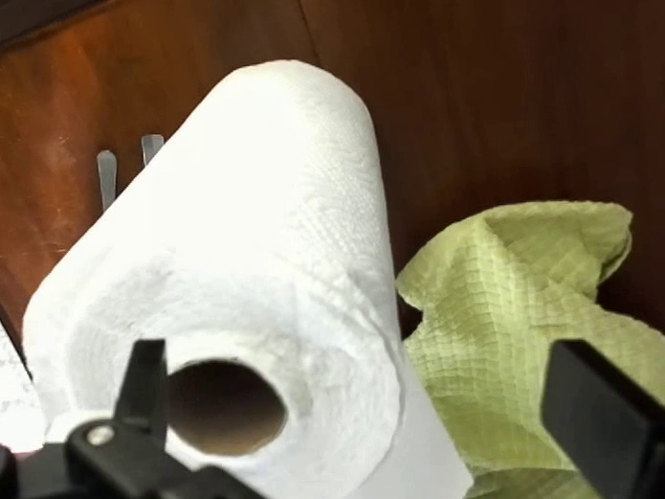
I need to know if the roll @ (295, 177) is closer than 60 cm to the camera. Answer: yes
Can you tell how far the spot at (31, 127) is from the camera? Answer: approximately 47.7 cm
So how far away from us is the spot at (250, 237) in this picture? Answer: approximately 21.1 cm
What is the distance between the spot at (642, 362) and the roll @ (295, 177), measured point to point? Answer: approximately 30.5 cm
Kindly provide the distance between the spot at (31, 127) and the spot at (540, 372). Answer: approximately 38.5 cm
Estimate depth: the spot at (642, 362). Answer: approximately 47.0 cm
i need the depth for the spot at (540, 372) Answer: approximately 48.1 cm
